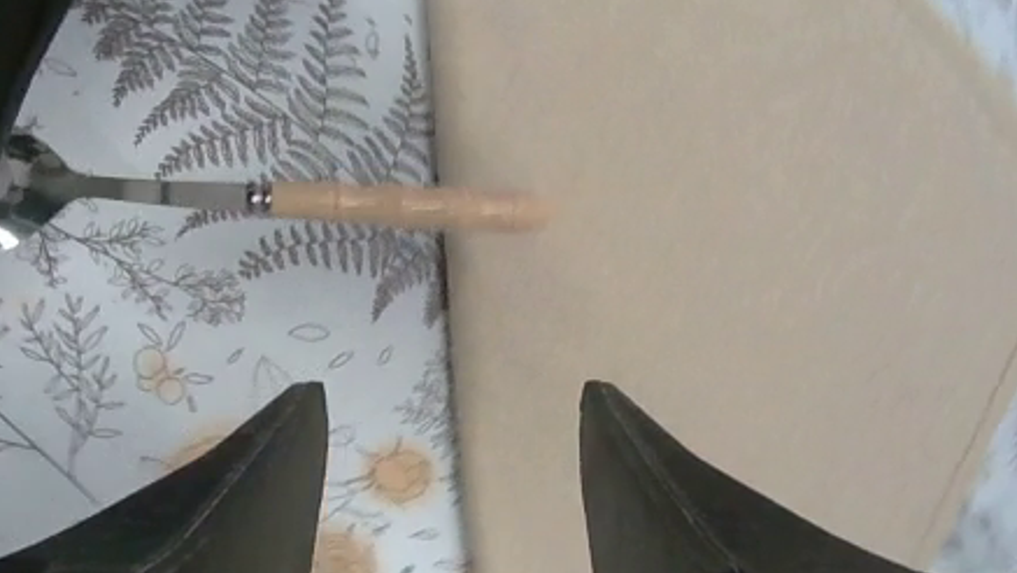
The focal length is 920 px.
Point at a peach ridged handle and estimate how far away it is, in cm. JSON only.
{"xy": [399, 206], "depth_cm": 30.1}
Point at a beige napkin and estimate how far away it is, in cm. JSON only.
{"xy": [818, 245], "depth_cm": 37.1}
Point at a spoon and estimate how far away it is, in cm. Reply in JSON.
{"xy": [31, 187], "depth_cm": 25.5}
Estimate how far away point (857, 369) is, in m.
0.37
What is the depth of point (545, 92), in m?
0.33
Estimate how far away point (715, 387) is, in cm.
34.8
